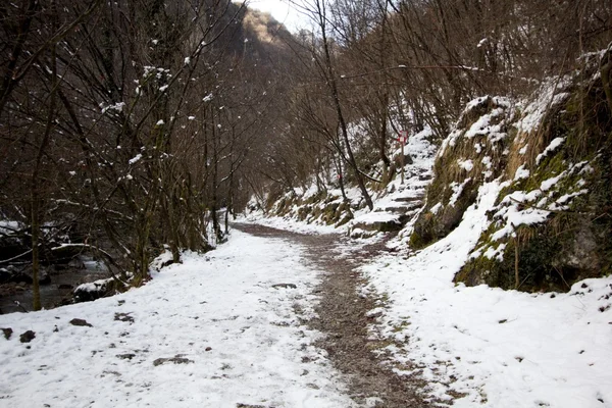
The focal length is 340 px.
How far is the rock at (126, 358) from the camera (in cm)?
362.7
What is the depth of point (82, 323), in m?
4.35
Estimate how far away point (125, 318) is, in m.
4.79
